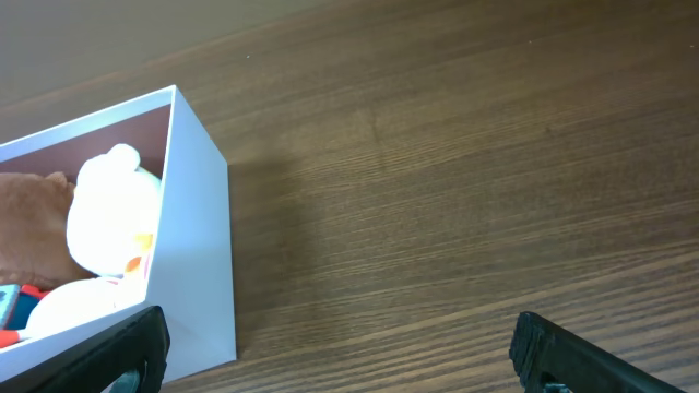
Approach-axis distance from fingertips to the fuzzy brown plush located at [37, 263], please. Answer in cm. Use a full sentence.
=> Ignoring sideways offset, the fuzzy brown plush located at [37, 263] is ahead of the fingertips along the gripper's axis by 12.6 cm.
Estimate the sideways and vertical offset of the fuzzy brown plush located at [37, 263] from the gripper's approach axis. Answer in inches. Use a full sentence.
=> To line the gripper up with the fuzzy brown plush located at [37, 263] in its own frame, it should move 8.4 in to the left and 2.8 in down.
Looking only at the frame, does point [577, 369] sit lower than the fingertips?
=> Yes.
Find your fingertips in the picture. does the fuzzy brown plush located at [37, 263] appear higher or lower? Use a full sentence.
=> In the picture, the fuzzy brown plush located at [37, 263] appears higher than the fingertips.
